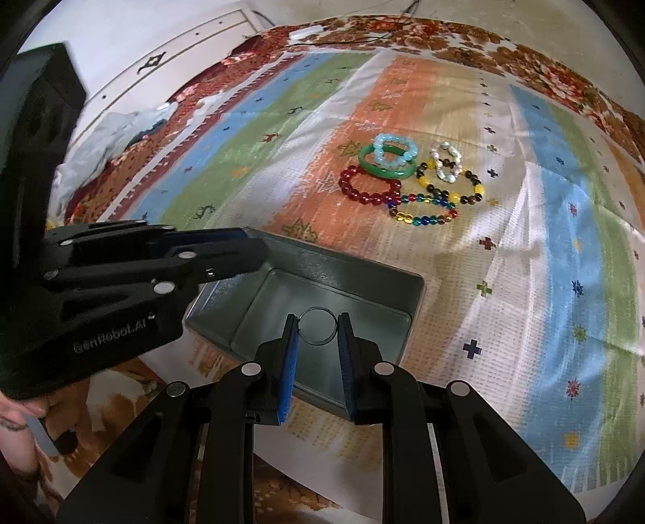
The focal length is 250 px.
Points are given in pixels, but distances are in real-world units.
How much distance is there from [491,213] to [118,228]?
326 mm

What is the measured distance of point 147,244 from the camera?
10.3cm

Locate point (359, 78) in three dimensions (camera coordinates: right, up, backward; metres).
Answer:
(0.083, 0.403, -0.424)

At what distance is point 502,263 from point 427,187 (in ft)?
0.390

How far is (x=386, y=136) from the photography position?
30.0 cm

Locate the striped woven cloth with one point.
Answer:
(544,282)

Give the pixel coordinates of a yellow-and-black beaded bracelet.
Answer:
(454, 186)

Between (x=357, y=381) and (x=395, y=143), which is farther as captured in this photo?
(x=395, y=143)

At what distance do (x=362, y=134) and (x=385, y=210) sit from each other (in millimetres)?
151

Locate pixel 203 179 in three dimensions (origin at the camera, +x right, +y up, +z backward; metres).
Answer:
(-0.183, 0.130, -0.337)

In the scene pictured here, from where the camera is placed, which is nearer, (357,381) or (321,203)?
(357,381)

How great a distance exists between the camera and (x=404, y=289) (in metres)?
0.157

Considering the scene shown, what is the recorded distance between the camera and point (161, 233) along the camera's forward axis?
0.373 feet

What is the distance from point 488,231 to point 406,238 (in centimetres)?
9.5

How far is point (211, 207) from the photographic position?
29.9 cm

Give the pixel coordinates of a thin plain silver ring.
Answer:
(317, 325)

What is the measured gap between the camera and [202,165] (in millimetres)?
361

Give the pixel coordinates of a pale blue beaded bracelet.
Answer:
[393, 151]

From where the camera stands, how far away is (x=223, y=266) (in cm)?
10.3

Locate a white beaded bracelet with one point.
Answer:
[446,163]

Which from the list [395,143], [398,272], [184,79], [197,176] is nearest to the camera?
[398,272]

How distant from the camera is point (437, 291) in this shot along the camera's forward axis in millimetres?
200

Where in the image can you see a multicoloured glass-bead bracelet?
(423, 210)
